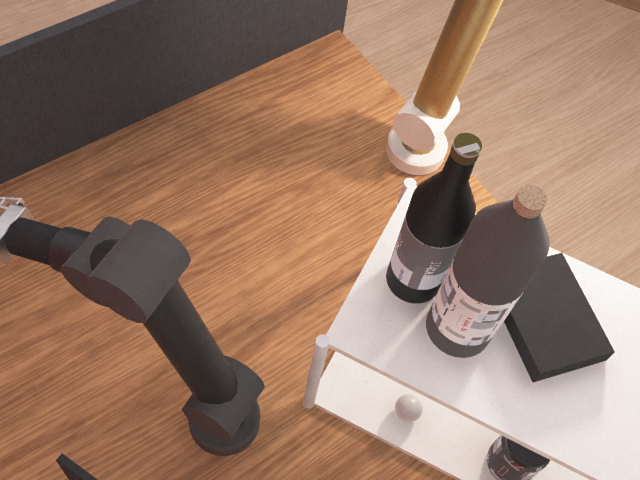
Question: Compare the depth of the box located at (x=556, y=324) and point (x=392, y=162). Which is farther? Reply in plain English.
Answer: Measured from the camera, the farther of the box located at (x=556, y=324) and point (x=392, y=162) is point (x=392, y=162).

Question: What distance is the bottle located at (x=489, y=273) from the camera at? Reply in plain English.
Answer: Measured from the camera, the bottle located at (x=489, y=273) is 87 centimetres away.

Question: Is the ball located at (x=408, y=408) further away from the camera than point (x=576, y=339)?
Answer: yep

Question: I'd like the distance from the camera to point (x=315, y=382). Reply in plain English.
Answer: The camera sees point (x=315, y=382) at a depth of 116 centimetres.

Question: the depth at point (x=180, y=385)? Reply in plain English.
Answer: The depth of point (x=180, y=385) is 125 centimetres.

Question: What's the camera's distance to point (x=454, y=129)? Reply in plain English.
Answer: In this image, the depth of point (x=454, y=129) is roughly 234 centimetres.

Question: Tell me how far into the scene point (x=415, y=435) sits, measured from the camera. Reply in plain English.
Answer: In this image, the depth of point (x=415, y=435) is roughly 123 centimetres.

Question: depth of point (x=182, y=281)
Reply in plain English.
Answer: Seen from the camera, point (x=182, y=281) lies at a depth of 134 centimetres.

